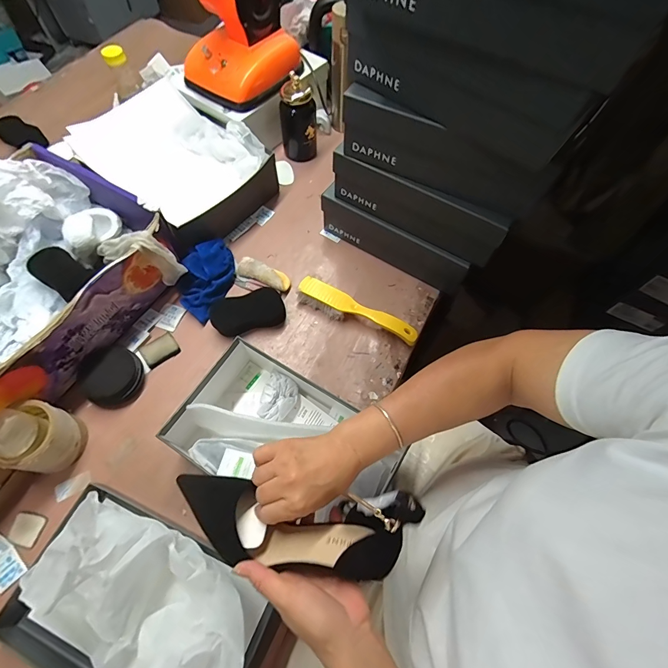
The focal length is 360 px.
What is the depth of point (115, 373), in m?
0.585
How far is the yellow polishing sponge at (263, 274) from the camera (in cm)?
69.9
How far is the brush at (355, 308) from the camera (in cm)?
65.2
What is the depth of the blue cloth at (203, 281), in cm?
67.0
